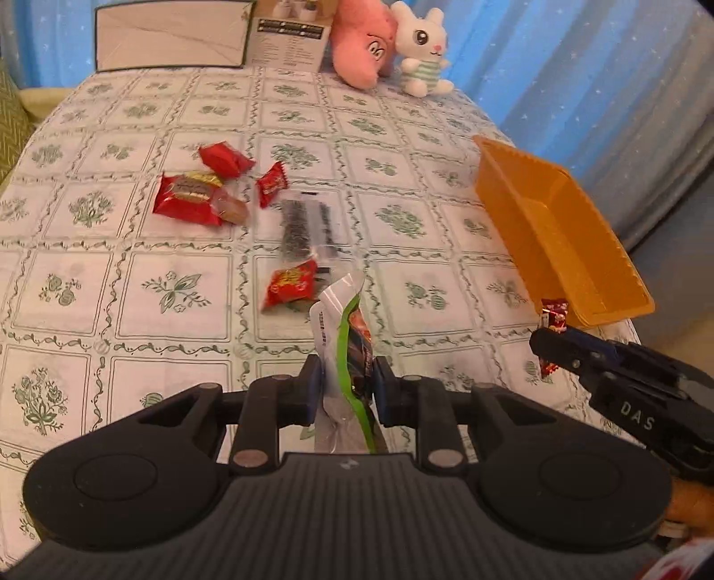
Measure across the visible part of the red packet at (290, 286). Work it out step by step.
Physical size ~ 2.5 cm
Edge pixels: (287, 268), (293, 302)
Size in pixels = sqrt((293 - 287)**2 + (302 - 268)**2) = 35 px
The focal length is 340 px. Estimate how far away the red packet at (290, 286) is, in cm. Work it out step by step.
Depth = focal length * physical size / size in pixels = 340 * 2.5 / 35 = 24.3 cm
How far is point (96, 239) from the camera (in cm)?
22.0
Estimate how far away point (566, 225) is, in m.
0.43
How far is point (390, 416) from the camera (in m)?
0.10
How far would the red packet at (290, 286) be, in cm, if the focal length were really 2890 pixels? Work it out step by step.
Depth = focal length * physical size / size in pixels = 2890 * 2.5 / 35 = 206.4 cm
